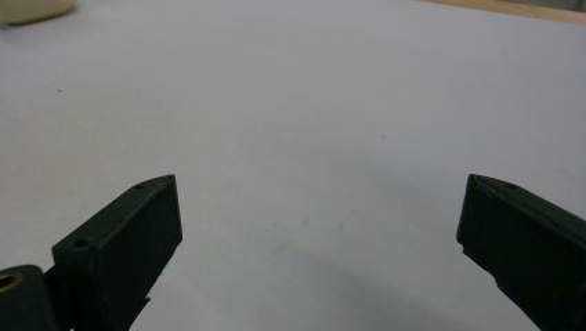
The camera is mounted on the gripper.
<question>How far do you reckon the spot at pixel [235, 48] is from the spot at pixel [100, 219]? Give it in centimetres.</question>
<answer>Straight line: 24.8 centimetres.</answer>
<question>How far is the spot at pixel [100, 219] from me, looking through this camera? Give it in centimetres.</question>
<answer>I'd say 6.7 centimetres.</answer>
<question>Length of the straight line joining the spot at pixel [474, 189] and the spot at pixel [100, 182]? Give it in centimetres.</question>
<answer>Roughly 19.4 centimetres.</answer>
